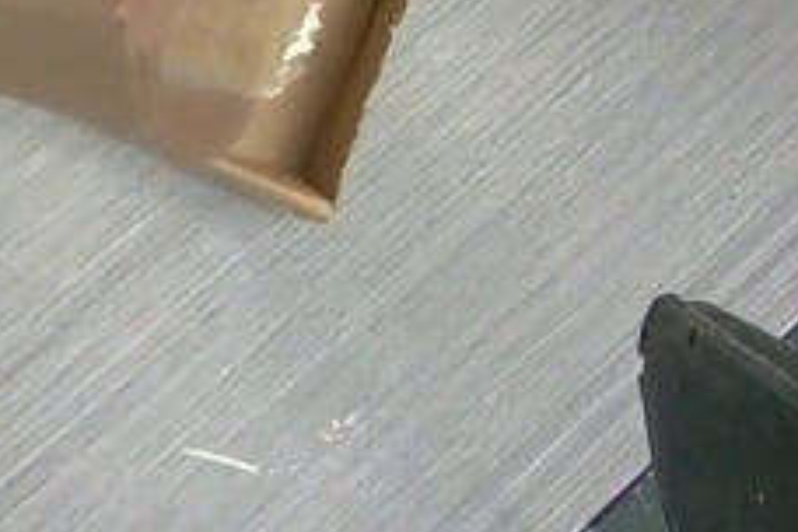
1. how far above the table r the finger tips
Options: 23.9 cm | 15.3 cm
23.9 cm
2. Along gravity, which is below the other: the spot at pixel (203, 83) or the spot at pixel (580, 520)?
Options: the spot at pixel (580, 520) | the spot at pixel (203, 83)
the spot at pixel (580, 520)
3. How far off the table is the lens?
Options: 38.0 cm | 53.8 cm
38.0 cm
